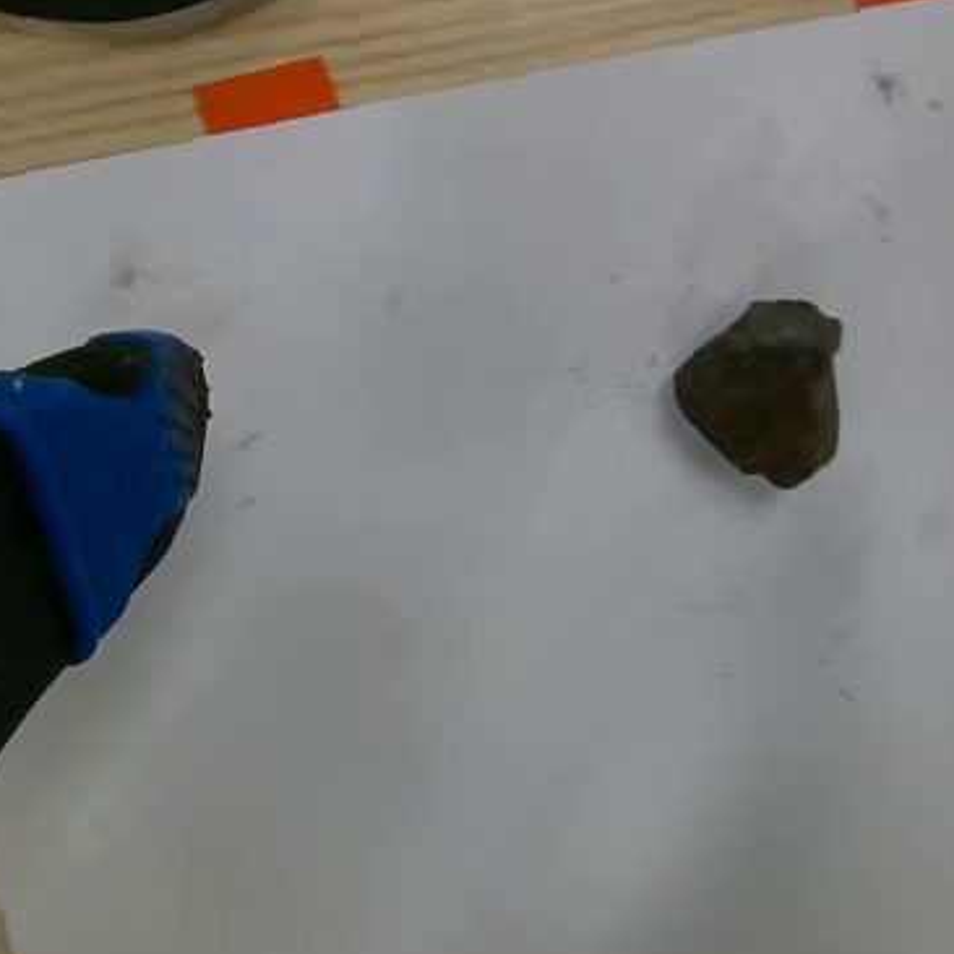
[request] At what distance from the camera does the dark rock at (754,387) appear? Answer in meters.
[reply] approx. 0.147 meters
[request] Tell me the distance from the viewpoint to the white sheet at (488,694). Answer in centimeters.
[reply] approx. 16.4 centimeters
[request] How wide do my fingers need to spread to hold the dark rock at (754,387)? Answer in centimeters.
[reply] approx. 2.4 centimeters
